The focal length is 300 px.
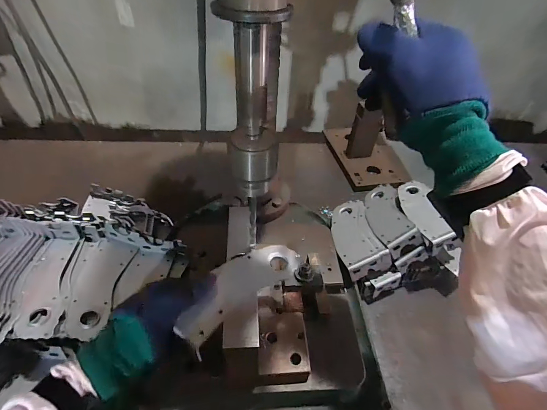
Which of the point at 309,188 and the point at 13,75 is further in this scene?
the point at 13,75

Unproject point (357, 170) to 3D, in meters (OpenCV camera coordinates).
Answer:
(0.232, -0.095, 0.839)

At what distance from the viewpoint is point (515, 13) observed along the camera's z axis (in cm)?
112.0

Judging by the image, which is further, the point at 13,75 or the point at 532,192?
the point at 13,75

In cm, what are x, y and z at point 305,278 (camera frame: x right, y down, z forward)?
(4.9, 11.4, 47.0)

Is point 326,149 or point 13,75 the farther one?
point 13,75

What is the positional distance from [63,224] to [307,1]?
1.027 m

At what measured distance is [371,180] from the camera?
0.812 meters

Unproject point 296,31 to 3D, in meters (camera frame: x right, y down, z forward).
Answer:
(0.085, -0.644, 1.124)

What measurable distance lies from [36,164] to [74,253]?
1.507ft

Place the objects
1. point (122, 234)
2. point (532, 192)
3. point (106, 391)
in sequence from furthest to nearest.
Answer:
1. point (122, 234)
2. point (106, 391)
3. point (532, 192)

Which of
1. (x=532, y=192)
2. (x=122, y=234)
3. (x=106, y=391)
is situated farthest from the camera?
(x=122, y=234)

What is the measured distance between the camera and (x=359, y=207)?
2.138 feet

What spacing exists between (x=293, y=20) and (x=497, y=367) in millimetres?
1174

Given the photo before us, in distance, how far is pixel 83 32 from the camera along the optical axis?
1.100m

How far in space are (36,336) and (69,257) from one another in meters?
0.126

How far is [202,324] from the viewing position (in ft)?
1.108

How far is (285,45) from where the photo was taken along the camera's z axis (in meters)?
1.148

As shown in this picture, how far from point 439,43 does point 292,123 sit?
3.777 feet

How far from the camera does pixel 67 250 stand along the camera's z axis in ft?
1.597

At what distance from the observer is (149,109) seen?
127.7cm

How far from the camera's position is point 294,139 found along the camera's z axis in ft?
4.617

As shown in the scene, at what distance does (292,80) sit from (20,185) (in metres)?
0.987
